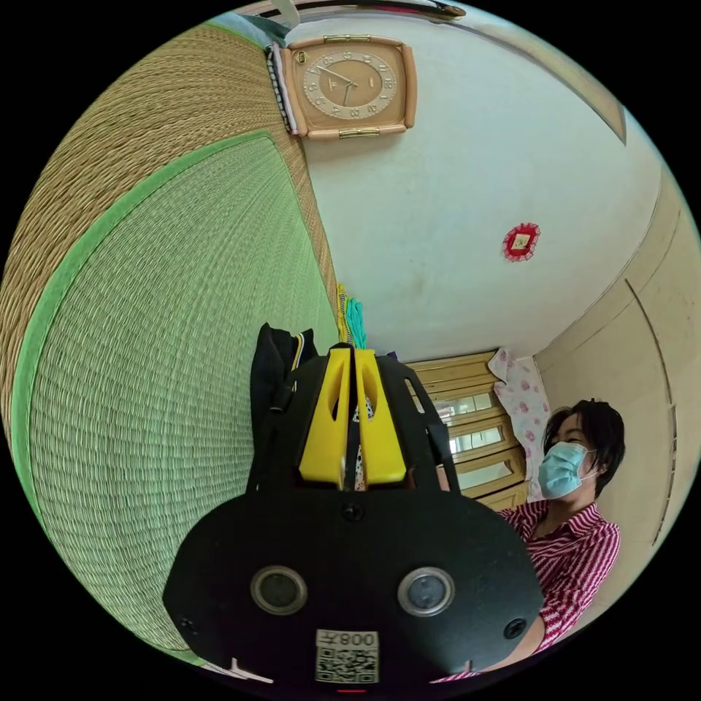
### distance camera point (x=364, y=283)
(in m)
1.04

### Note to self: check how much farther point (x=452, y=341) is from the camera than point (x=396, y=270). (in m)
0.75

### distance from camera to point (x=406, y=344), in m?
1.70

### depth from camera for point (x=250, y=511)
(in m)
0.04

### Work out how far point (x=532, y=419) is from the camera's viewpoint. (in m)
1.53

